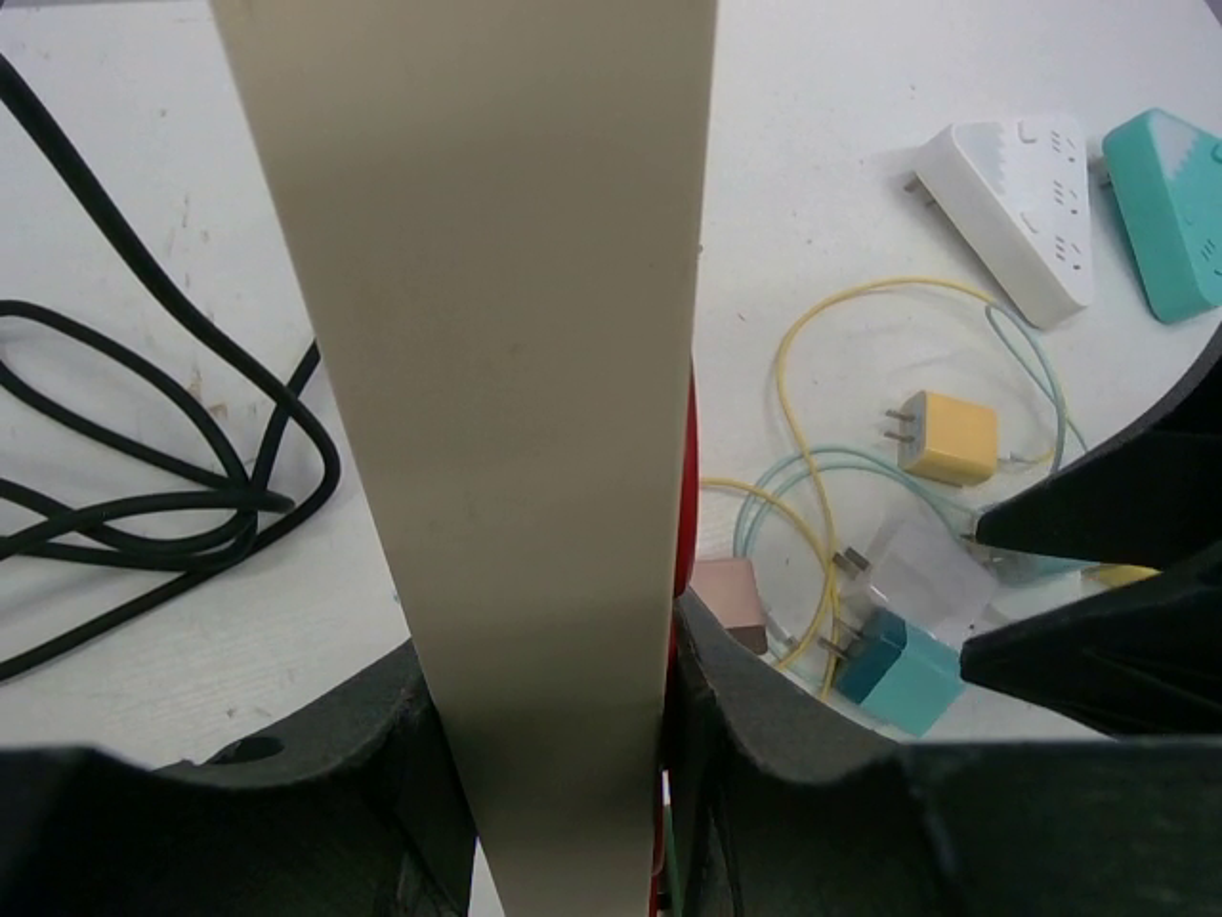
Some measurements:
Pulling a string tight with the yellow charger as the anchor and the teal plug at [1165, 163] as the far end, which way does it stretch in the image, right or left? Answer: right
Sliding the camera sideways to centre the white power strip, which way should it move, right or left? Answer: right
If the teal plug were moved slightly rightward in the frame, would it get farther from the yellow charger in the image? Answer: yes
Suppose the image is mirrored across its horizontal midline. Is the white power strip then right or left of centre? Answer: right
